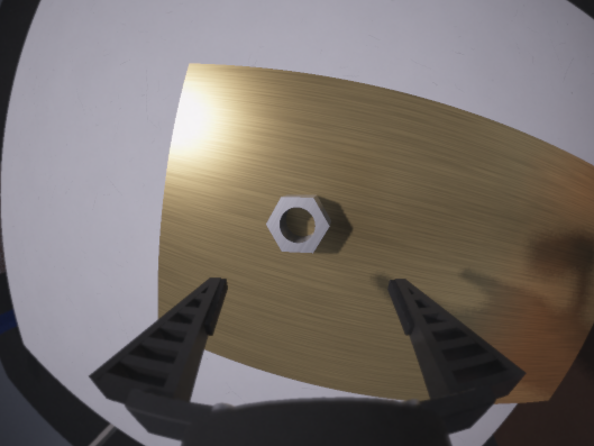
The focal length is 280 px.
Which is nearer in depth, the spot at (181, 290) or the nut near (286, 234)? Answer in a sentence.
The nut near (286, 234) is nearer the lens.
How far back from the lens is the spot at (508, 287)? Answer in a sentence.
It's 15.8 cm away.
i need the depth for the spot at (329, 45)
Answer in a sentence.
The camera is 15.4 cm from the spot at (329, 45).
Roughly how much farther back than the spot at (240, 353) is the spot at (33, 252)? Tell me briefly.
Roughly 4.8 cm farther from the camera.
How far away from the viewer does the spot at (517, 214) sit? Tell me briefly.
Roughly 14.9 cm from the viewpoint.
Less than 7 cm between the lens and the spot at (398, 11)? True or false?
false
